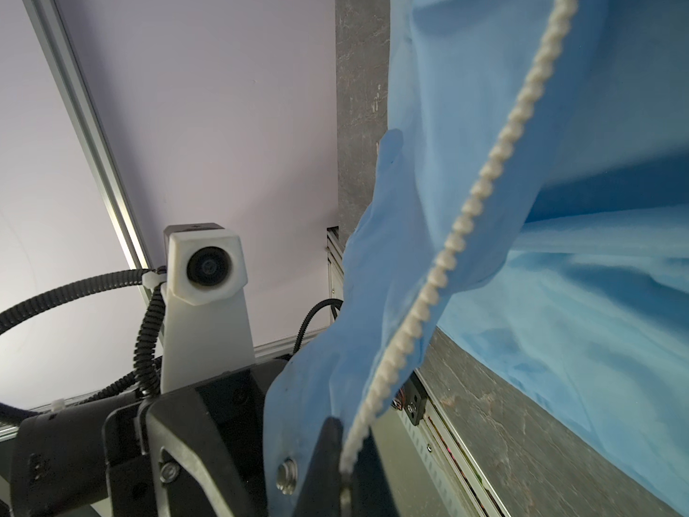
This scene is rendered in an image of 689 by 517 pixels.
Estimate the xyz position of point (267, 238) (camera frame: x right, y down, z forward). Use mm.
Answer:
(-166, -41, 685)

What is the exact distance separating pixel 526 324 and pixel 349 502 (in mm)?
211

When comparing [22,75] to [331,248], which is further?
[331,248]

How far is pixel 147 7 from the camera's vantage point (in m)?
0.45

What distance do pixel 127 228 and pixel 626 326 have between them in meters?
0.66

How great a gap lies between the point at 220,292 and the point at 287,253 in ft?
1.86

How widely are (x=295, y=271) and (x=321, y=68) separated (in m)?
0.40

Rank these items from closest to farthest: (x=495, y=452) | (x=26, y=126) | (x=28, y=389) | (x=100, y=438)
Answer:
(x=100, y=438) → (x=495, y=452) → (x=26, y=126) → (x=28, y=389)

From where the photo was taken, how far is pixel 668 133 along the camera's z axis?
0.14 m

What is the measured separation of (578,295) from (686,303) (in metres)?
0.04

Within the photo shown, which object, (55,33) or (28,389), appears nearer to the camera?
(55,33)

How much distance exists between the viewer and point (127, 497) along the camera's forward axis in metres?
0.14

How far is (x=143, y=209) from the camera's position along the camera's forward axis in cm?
57.5

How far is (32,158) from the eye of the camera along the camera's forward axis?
0.48 metres

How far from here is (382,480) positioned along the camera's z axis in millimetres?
68

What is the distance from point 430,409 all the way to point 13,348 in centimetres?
77.7

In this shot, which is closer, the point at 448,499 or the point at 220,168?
the point at 448,499

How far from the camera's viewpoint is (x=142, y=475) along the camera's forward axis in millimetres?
140

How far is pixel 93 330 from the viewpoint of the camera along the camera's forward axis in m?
0.65

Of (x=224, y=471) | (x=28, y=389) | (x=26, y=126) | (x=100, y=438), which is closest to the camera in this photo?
(x=224, y=471)

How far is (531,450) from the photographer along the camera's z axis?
25.8cm

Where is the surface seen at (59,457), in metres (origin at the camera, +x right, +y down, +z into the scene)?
(-0.156, 0.101, 0.173)

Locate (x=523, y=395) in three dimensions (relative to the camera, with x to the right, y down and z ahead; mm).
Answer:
(142, 101, 255)
